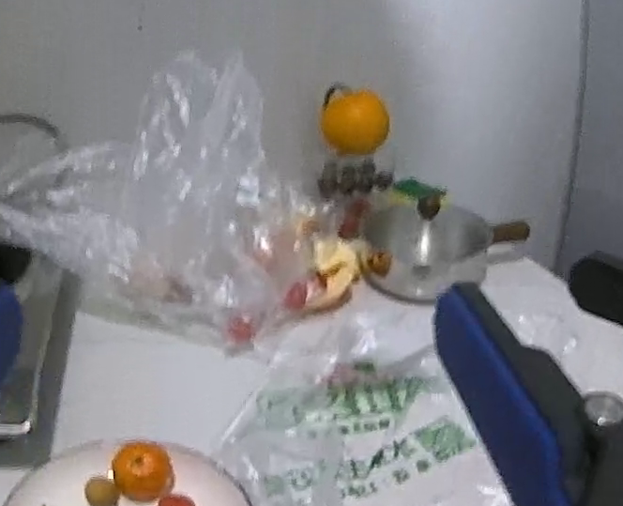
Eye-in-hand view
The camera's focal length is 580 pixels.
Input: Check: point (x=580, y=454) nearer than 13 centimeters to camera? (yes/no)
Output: yes
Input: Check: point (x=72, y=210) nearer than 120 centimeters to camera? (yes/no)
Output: yes
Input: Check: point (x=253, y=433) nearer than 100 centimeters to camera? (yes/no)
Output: yes
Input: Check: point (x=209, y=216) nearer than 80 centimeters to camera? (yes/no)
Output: yes
